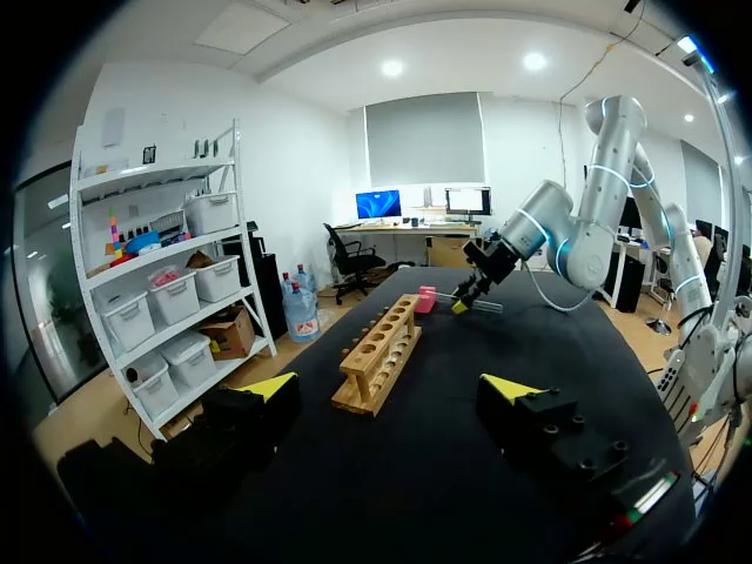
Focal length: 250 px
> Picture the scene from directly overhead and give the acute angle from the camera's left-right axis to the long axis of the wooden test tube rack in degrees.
65°.
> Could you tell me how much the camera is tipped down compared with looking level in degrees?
18°.
